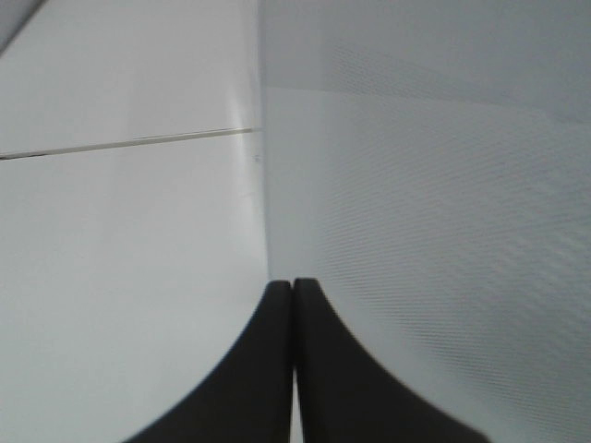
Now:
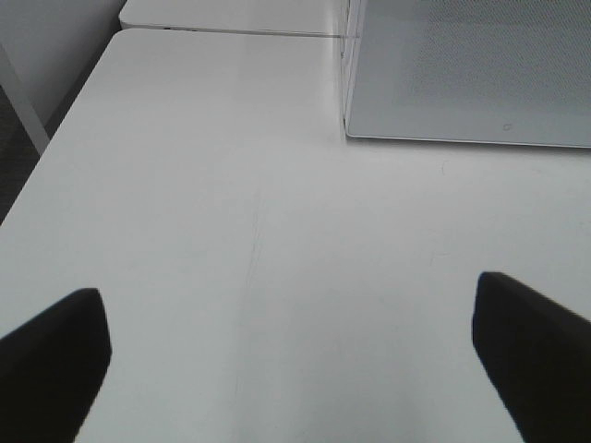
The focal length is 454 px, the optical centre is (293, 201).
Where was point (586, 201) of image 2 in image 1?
out of view
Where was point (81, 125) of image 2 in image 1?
out of view
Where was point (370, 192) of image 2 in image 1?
hidden
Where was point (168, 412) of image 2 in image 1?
out of view
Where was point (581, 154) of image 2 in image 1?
out of view
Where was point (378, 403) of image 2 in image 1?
out of view
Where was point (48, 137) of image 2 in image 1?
out of view
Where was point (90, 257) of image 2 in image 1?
out of view
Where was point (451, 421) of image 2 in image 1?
out of view
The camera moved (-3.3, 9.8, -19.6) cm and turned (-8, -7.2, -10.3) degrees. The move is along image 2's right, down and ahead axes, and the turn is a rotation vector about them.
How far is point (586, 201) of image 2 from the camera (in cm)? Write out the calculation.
In image 1: out of view, so can't triangulate
Estimated depth ≈ 47.6 cm
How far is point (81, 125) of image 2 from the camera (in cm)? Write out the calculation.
In image 1: out of view, so can't triangulate
Estimated depth ≈ 55.5 cm
